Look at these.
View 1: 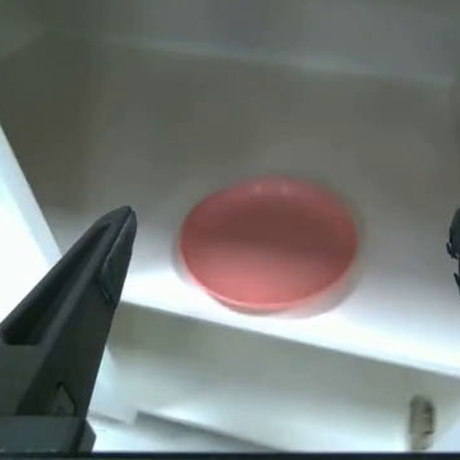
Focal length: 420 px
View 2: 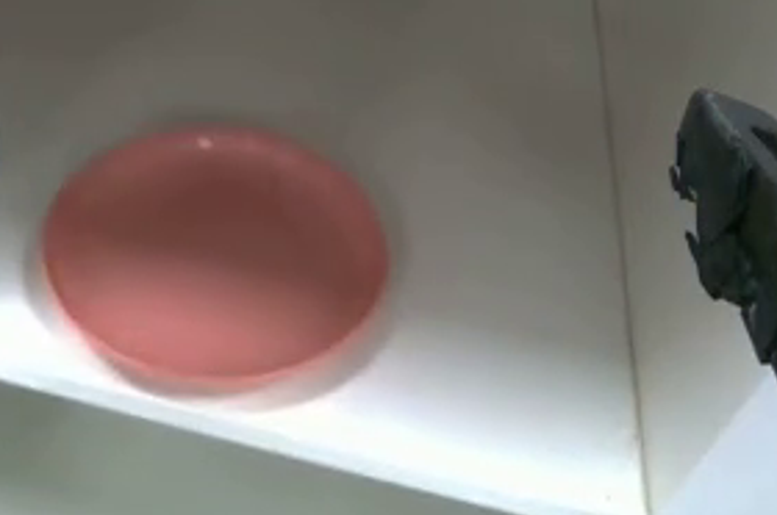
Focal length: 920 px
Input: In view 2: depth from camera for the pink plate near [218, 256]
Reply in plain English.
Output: I'd say 0.441 m.
